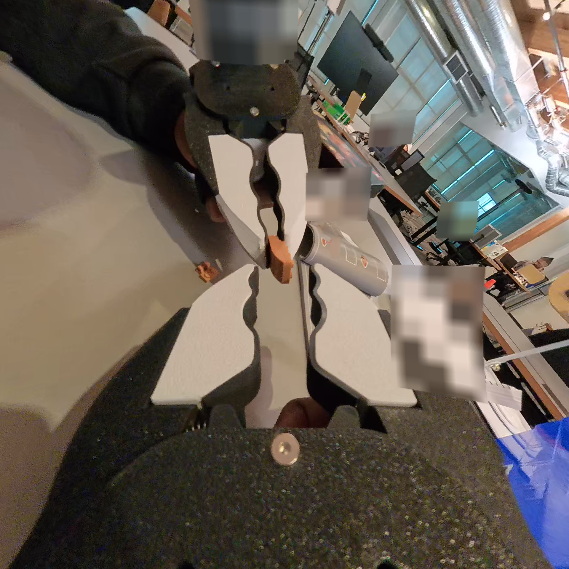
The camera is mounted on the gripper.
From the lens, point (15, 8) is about 19cm away.
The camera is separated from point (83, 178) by 18cm.
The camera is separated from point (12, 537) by 8cm.
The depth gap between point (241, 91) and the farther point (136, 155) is 7cm.
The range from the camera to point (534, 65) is 401cm.
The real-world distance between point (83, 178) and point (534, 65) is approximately 682cm.
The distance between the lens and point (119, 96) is 22cm.
